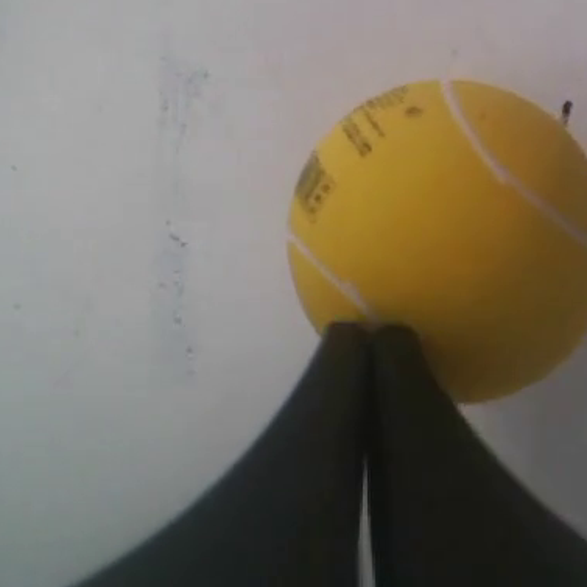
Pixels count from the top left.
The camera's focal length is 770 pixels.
**Question:** my fingertips and the yellow tennis ball at <450, 215>: how far apart? Round it.
**Answer:** ~3 centimeters

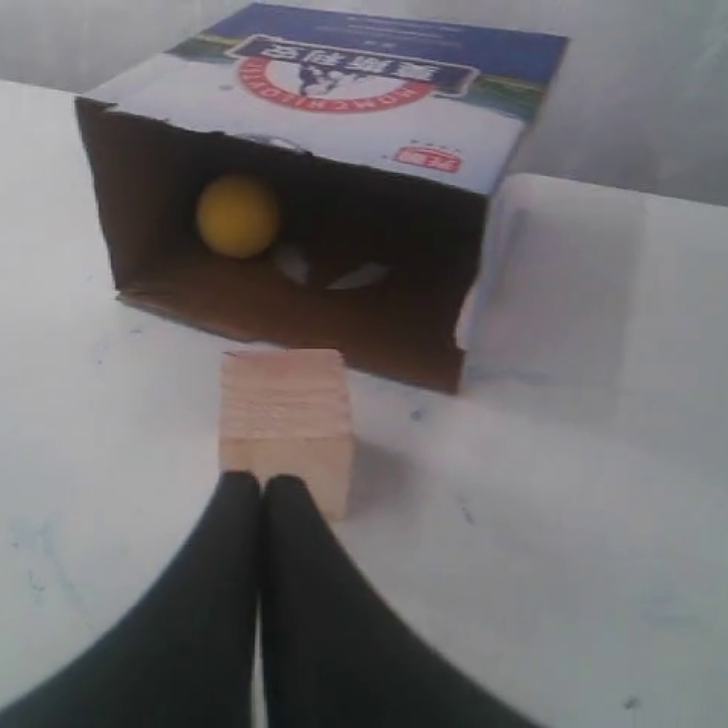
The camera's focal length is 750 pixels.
**Question:** my fingertips and the yellow tennis ball at <238, 211>: how far apart? Round it.
**Answer:** ~41 centimeters

